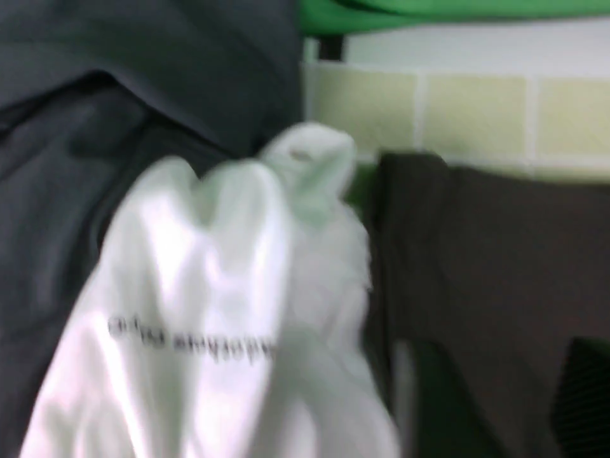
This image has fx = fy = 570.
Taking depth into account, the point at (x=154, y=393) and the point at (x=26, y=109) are 7.9 centimetres apart.
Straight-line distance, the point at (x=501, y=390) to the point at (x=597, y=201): 8.8 centimetres.
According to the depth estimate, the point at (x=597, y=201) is 24.6 centimetres from the camera.
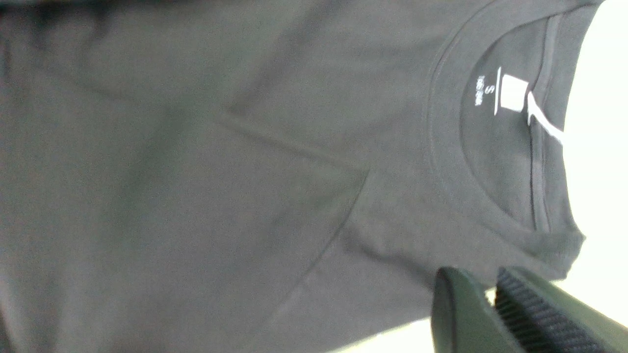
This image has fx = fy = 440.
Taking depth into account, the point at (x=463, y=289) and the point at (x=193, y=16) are 23.0 centimetres apart.
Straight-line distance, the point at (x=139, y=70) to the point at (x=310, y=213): 12.6 centimetres.
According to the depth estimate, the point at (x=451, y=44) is 29.2 centimetres from the camera.
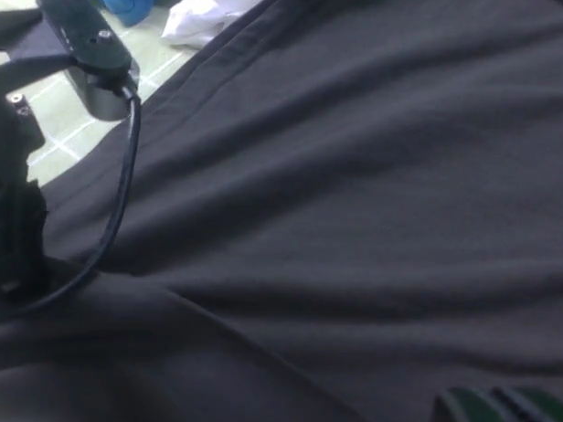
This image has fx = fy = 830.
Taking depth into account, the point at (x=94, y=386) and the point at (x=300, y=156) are 18.6 centimetres apart.
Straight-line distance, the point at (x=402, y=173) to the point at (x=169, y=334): 16.9 centimetres.
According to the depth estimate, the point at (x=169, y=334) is 42.6 centimetres from the camera.
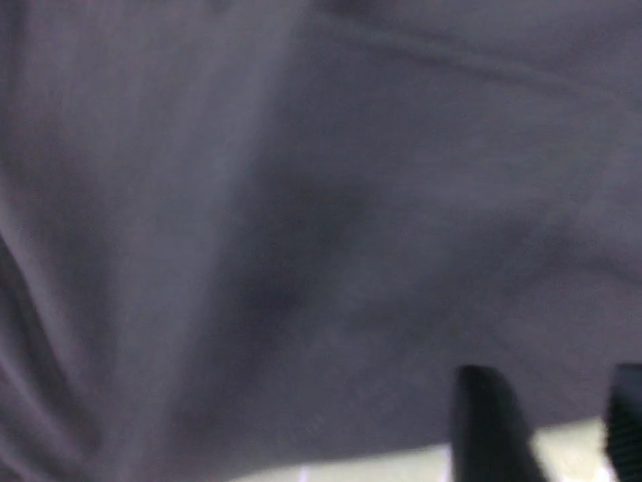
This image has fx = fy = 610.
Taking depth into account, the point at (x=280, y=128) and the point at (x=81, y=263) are 8.7 centimetres apart.
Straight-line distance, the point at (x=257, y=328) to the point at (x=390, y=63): 9.7 centimetres.
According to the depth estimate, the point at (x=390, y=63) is 18.7 centimetres from the camera.
